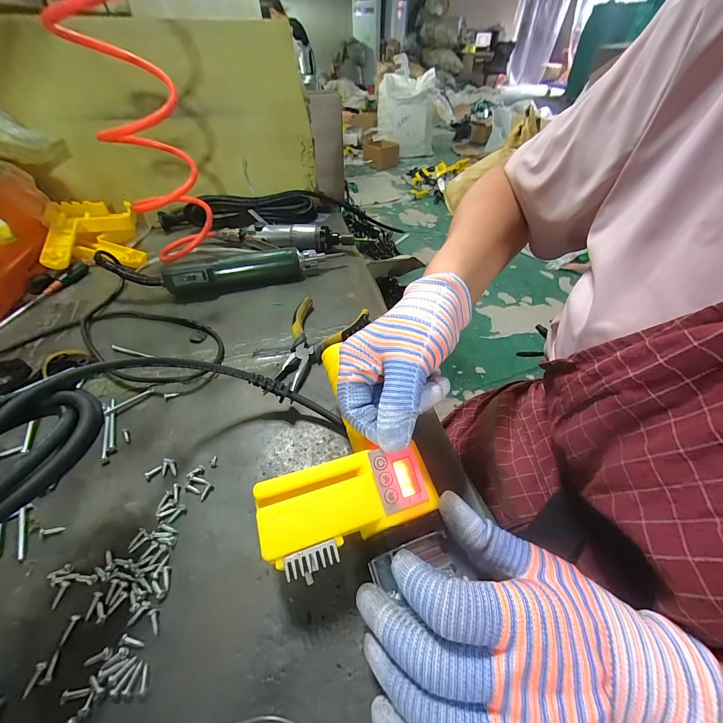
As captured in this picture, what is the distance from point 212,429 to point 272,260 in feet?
0.851

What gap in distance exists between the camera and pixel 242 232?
520mm

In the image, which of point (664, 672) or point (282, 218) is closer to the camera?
point (664, 672)

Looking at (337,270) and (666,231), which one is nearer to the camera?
(666,231)

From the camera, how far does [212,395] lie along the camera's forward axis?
1.021ft

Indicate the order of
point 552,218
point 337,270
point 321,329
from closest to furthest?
point 552,218 < point 321,329 < point 337,270

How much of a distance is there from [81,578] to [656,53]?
18.57 inches

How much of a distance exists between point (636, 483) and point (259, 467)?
10.04 inches

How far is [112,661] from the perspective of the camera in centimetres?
17.8

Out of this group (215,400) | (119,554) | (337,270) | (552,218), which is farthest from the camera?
(337,270)

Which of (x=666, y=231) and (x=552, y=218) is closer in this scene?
(x=666, y=231)

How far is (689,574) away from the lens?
14.4cm

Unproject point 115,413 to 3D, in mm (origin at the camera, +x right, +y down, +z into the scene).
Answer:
(-235, 49, 296)

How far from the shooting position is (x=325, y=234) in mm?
501

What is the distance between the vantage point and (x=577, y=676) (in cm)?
13.2

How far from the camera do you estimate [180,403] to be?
30.6 cm

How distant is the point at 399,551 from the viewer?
0.176 metres

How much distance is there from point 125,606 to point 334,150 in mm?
687

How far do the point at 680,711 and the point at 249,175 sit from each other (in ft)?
2.496

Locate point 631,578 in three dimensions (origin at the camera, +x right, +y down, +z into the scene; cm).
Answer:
(18.9, 15.2, 21.7)

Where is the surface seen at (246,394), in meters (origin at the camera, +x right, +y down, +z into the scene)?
(-0.116, 0.033, 0.311)

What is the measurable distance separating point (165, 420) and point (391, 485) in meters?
0.228

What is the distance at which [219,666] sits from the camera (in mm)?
179
